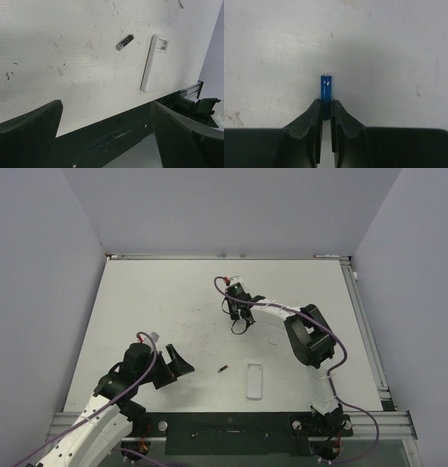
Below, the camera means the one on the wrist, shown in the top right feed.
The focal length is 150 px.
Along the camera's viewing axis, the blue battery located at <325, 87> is 139 millimeters out.
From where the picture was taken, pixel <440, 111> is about 157 millimeters away.
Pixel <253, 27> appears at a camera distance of 133 millimeters.
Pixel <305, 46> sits 139 millimeters from the camera.
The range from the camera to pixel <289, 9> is 133 millimeters.
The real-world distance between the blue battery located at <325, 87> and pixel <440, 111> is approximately 119 millimeters.
